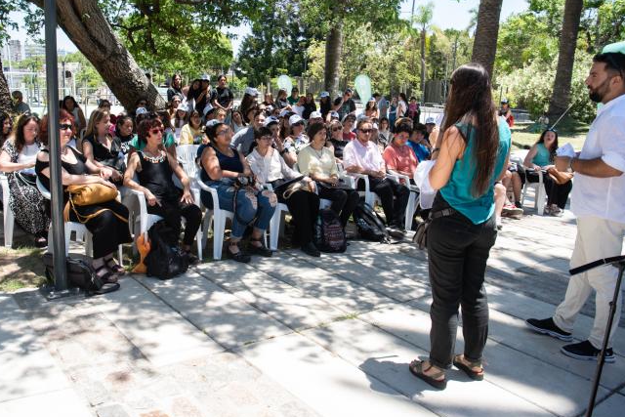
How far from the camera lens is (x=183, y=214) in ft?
16.7

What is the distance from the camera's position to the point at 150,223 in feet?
16.1

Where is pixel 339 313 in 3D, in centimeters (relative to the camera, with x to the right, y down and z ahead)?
(20, 79, 426)

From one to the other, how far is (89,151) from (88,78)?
136 ft

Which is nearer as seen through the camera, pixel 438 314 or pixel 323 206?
pixel 438 314

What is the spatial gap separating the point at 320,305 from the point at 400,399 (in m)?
1.38

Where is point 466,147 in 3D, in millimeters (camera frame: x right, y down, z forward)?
(774, -307, 2902)

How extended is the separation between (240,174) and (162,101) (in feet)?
16.8

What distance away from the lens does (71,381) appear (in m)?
3.06

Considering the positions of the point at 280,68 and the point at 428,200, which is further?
the point at 280,68

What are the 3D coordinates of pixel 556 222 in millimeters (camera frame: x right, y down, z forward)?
(3361, 186, 8047)

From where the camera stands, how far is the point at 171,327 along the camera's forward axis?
3808 millimetres

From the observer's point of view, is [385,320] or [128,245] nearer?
[385,320]

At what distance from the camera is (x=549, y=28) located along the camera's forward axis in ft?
118

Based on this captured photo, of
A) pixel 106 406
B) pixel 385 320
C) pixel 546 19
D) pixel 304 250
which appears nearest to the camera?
pixel 106 406

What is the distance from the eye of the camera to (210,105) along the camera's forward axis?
29.3 feet

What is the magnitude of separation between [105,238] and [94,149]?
1767 mm

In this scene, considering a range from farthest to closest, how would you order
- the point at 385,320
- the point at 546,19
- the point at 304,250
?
the point at 546,19, the point at 304,250, the point at 385,320

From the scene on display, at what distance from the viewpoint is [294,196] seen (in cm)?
580

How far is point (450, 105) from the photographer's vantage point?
2.96 meters

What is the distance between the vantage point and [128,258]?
5323 millimetres

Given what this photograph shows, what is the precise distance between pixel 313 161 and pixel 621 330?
3345mm

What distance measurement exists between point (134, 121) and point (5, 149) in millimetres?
2106
